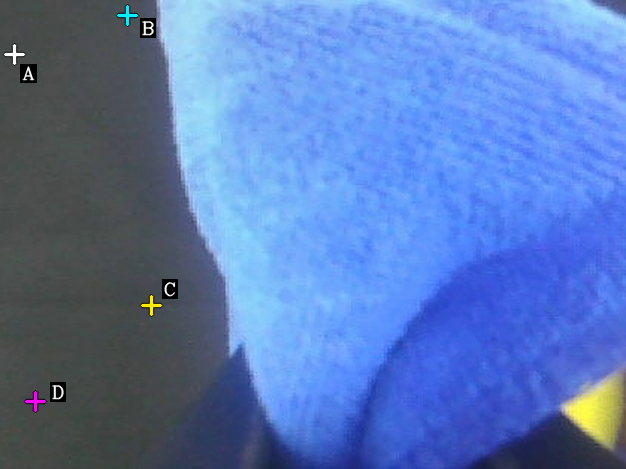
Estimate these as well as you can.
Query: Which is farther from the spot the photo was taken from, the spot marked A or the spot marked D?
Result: spot marked A
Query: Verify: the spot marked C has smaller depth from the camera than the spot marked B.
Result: Yes.
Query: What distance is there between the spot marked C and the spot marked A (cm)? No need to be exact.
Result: 21
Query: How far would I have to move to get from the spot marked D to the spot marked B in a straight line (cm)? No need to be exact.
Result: 27
